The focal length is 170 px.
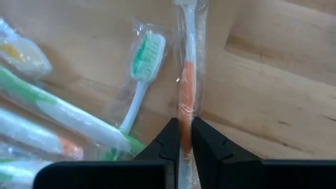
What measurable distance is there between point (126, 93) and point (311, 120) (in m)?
0.10

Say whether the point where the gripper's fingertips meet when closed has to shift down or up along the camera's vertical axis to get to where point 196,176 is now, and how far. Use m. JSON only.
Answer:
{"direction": "down", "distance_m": 0.028}

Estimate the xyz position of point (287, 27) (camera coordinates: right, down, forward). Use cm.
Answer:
(6.5, -3.7, 9.4)

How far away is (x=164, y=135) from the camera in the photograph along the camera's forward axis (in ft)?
0.25

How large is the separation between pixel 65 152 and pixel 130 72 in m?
0.06

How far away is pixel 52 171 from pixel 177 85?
0.234ft

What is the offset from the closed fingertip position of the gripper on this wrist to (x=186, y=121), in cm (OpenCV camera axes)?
(-0.2, -0.4, -1.7)

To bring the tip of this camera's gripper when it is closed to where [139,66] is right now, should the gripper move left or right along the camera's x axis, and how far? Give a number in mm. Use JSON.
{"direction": "left", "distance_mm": 28}

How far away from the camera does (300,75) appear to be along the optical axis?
0.310 feet

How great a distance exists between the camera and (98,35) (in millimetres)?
97

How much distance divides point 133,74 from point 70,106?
0.124 ft

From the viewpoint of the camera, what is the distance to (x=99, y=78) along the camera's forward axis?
97 millimetres

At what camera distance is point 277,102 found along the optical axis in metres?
0.10

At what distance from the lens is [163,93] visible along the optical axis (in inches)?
3.77

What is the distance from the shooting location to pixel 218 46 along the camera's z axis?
9.5cm

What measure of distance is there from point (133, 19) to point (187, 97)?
54mm

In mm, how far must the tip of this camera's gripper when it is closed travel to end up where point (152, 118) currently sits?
26

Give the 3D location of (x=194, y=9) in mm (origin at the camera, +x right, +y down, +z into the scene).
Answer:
(13, -48, 96)

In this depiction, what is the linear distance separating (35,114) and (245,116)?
11.8cm

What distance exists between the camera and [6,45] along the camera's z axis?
9.4 cm

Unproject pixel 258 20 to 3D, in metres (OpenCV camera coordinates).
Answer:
(0.049, -0.041, 0.094)

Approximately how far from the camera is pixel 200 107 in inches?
3.77
